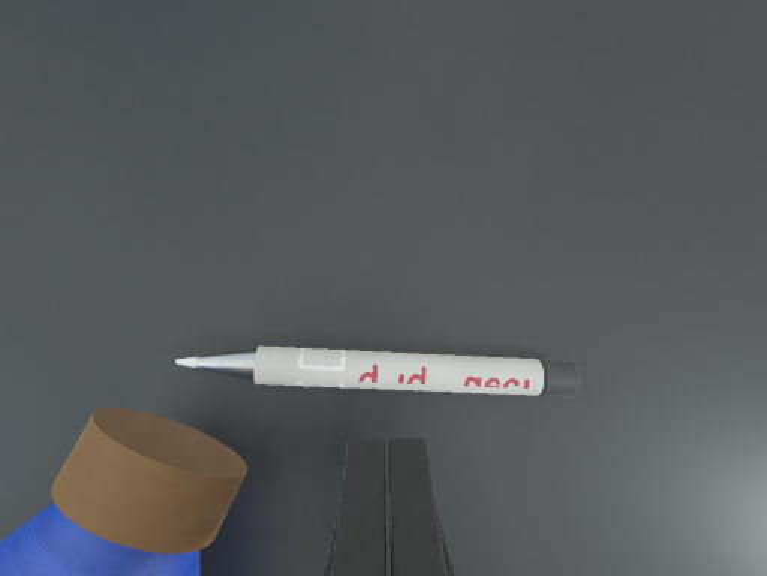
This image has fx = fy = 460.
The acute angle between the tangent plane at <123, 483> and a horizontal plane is 2 degrees.
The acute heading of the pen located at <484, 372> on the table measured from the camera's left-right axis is 2 degrees.
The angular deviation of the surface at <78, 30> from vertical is 90 degrees.
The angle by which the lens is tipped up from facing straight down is 11 degrees.
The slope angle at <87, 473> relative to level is 27 degrees.
